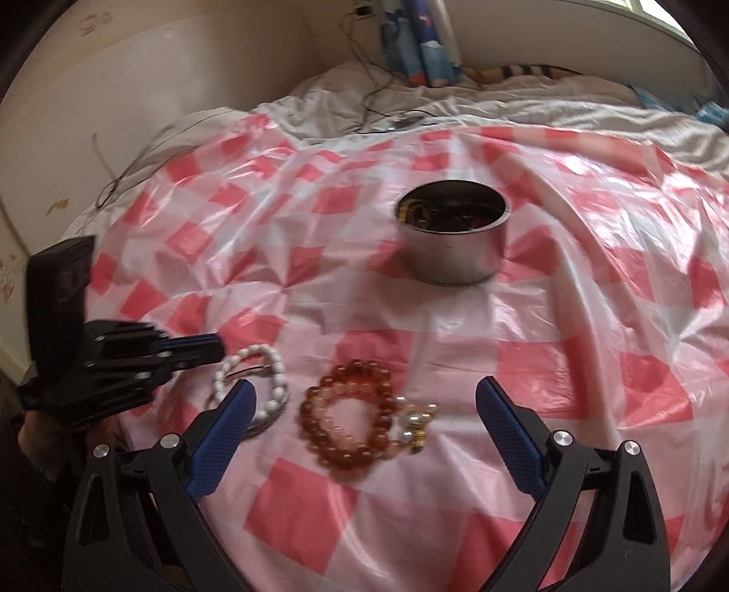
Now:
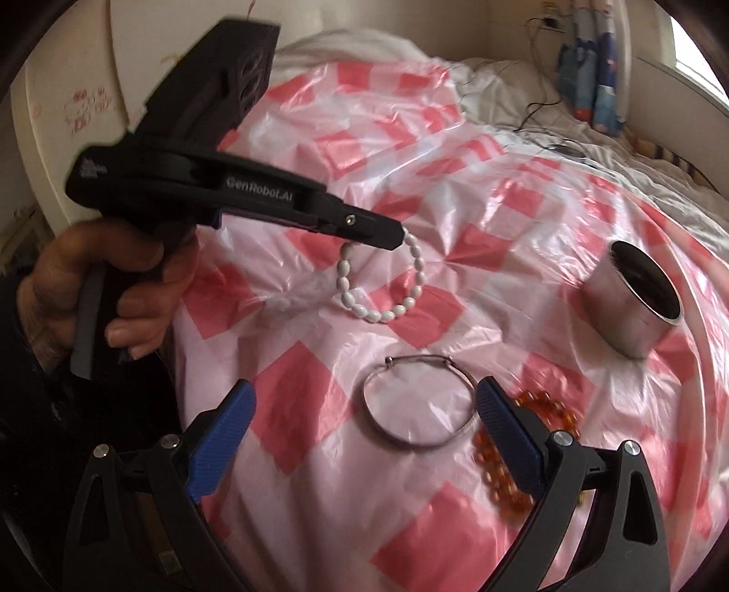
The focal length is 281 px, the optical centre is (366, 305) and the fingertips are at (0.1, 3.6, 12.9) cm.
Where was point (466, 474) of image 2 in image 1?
[294, 448]
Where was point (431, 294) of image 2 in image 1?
[260, 322]
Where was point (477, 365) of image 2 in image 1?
[295, 363]
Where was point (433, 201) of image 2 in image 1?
[265, 244]
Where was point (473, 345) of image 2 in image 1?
[294, 348]
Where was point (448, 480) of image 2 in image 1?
[279, 456]
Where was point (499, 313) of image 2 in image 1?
[316, 312]
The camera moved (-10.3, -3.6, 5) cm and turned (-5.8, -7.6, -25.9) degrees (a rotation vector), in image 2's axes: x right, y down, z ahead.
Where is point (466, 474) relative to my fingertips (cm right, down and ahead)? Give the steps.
In image 1: (294, 448)
Lens distortion: too large to triangulate
Estimated depth ≈ 11.3 cm
Right of the camera ≈ 4.9 cm
Down from the camera ≈ 8.3 cm
Offset = (right, down, depth) - fingertips = (4.9, 8.3, 11.3) - (0.1, 3.6, 12.9) = (4.8, 4.7, -1.6) cm
Between the fingers? no
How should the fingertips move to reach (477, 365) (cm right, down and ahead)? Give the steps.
In image 1: (295, 363)
Lens distortion: too large to triangulate
Estimated depth ≈ 15.9 cm
Right of the camera ≈ 6.8 cm
Down from the camera ≈ 3.7 cm
Offset = (right, down, depth) - fingertips = (6.8, 3.7, 15.9) - (0.1, 3.6, 12.9) = (6.7, 0.1, 3.0) cm
Between the fingers? no
